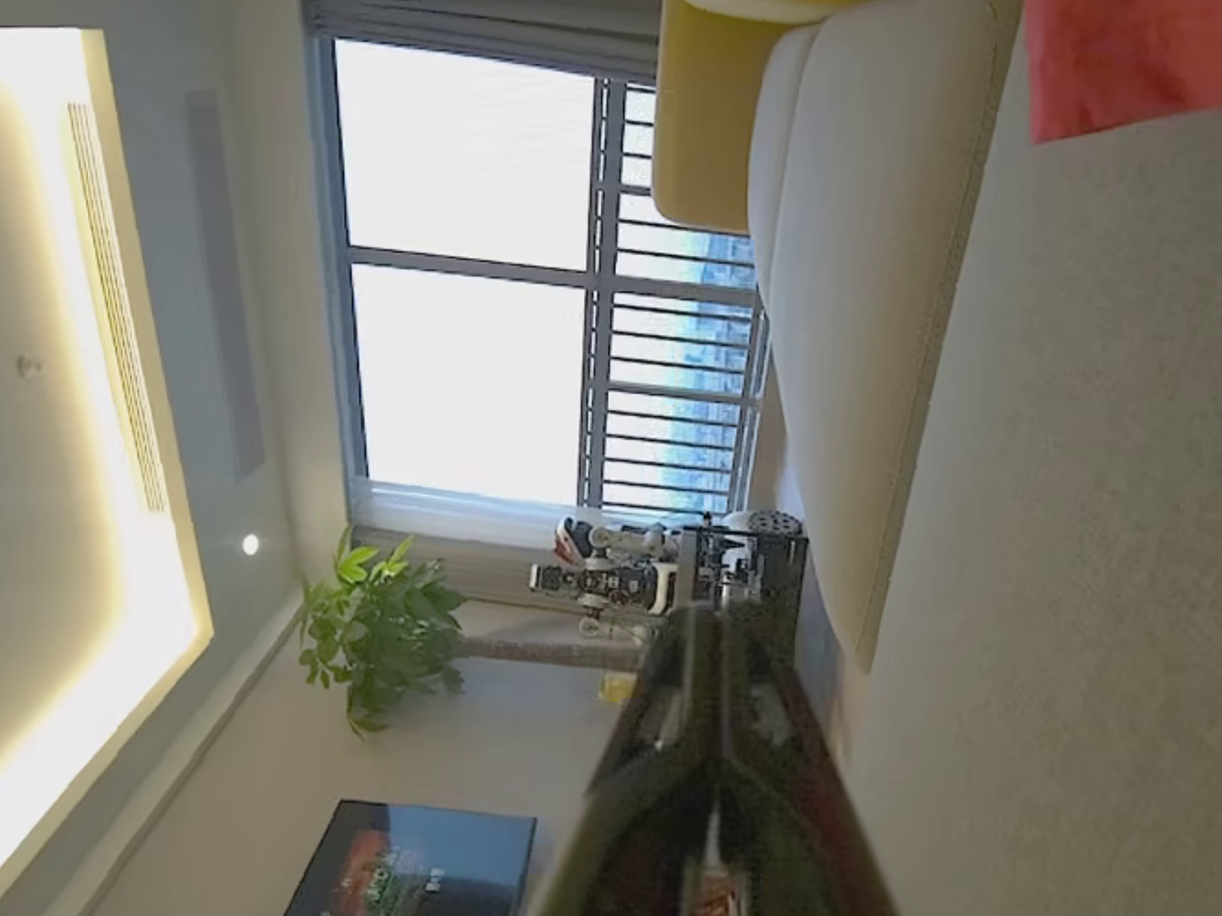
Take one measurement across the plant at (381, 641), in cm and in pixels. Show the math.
Physical size ≈ 72.4 cm
Endpoints: (379, 730), (383, 558)
Size in the image = sqrt((383 - 379)^2 + (730 - 558)^2) = 172 px
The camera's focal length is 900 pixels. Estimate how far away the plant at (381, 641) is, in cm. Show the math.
Depth = focal length * physical size / size in the image = 900 * 72.4 / 172 = 378.8 cm
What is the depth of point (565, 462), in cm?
452.0
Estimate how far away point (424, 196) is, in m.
3.873
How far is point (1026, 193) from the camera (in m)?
0.310
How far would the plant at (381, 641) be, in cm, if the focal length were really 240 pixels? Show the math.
Depth = focal length * physical size / size in the image = 240 * 72.4 / 172 = 101.0 cm
